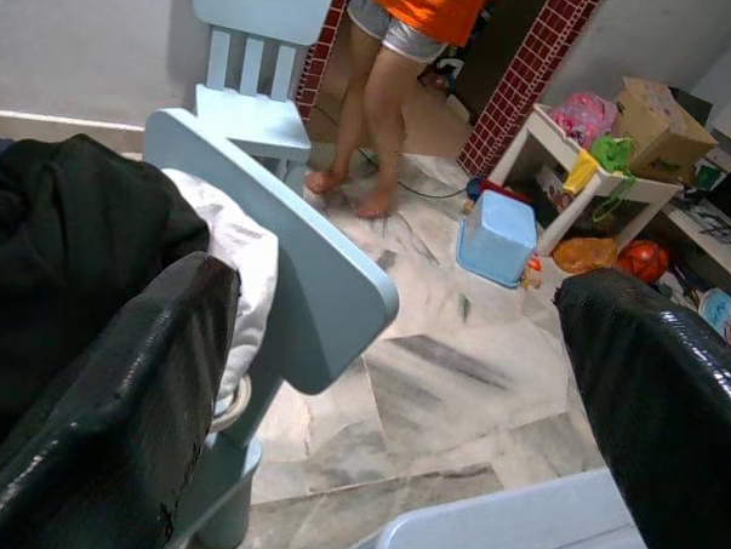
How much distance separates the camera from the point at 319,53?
4.747 ft

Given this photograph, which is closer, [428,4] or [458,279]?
[428,4]

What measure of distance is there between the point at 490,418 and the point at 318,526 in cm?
54.7

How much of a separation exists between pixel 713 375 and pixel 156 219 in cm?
32.0

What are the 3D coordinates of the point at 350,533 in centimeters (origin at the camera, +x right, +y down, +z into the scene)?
(-2.9, 50.0, 94.5)

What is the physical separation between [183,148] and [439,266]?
1200mm

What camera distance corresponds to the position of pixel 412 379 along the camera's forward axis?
1.269m

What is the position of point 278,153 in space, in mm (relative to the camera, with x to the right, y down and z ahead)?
(-232, -320, 1272)

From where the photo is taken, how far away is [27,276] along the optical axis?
268 mm

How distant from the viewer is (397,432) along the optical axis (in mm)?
1143

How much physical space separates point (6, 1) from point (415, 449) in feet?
4.630

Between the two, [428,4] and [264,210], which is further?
[428,4]

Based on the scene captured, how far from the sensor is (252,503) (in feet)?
3.014

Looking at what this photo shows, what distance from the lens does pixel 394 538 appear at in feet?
0.654

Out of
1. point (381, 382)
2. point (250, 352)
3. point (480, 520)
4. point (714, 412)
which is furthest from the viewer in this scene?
point (381, 382)

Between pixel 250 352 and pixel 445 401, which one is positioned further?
pixel 445 401

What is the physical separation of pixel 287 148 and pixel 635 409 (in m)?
1.270

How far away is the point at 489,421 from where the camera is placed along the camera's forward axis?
1.267 metres

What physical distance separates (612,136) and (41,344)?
77.46 inches

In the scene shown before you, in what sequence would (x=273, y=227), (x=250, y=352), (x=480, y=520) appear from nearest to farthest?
(x=480, y=520), (x=250, y=352), (x=273, y=227)

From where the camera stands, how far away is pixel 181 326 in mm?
70

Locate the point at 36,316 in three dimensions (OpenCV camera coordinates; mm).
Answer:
(-182, 23, 266)

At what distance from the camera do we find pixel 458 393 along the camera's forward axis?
1.297 m
